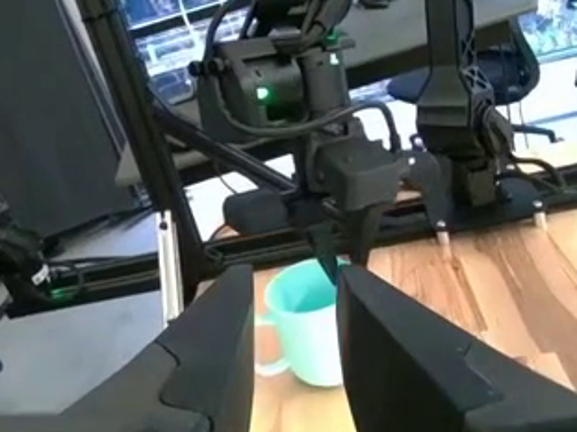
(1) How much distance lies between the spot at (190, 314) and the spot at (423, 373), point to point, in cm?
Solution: 3.2 centimetres.
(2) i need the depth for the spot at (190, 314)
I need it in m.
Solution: 0.083 metres.
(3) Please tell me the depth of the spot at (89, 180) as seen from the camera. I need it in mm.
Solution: 3421 millimetres.
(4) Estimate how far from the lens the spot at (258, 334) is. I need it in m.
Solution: 0.658 metres.
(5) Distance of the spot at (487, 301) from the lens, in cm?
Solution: 61.2 centimetres.
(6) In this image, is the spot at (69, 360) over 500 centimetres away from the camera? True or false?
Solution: False.
